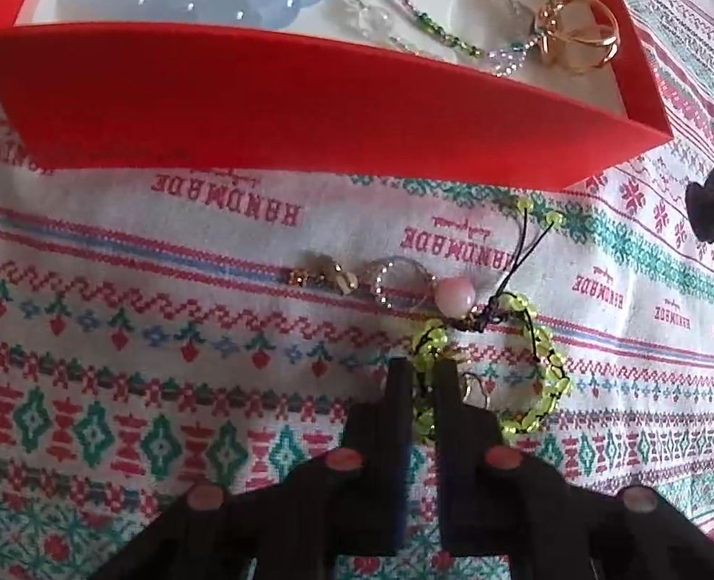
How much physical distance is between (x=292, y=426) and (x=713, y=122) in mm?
340

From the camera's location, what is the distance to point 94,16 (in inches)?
2.58

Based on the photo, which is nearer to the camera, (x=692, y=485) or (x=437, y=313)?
(x=437, y=313)

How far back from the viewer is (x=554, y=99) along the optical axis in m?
0.09

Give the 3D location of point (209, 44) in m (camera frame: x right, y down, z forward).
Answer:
(-0.025, -0.039, 0.061)

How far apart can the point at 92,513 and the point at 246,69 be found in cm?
10.2

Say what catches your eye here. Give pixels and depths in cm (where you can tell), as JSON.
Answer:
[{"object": "yellow-green bead bracelet", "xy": [550, 392]}, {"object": "red box", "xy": [309, 110], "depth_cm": 8.7}, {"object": "pink-bead ring", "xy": [455, 296]}]

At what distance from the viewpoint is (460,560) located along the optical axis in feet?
0.36

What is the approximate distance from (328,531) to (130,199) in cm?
8.9

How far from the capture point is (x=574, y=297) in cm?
15.0

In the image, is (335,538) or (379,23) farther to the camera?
(379,23)

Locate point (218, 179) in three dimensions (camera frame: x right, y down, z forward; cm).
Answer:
(-3.7, -2.8, 11.1)

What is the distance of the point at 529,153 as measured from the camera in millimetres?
118

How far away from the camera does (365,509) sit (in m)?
0.07

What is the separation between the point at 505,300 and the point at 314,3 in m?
0.10

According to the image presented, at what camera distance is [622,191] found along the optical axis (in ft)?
0.54

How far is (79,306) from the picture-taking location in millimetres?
97
